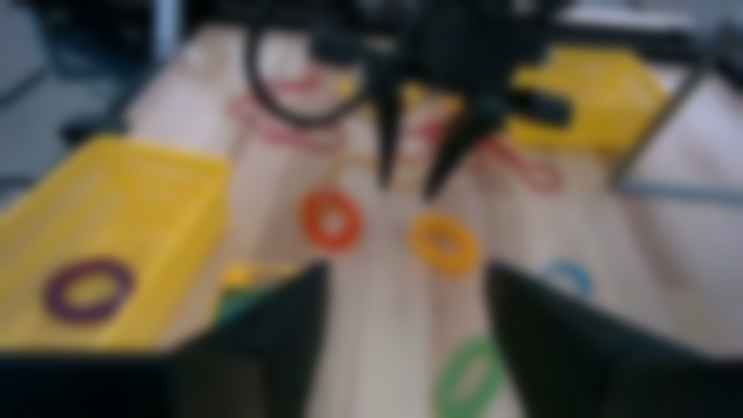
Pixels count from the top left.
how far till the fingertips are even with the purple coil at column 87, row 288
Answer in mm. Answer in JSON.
{"estimate_mm": 127}
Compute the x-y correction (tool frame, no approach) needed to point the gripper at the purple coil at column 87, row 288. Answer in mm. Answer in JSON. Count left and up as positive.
{"left_mm": 208, "up_mm": -86}
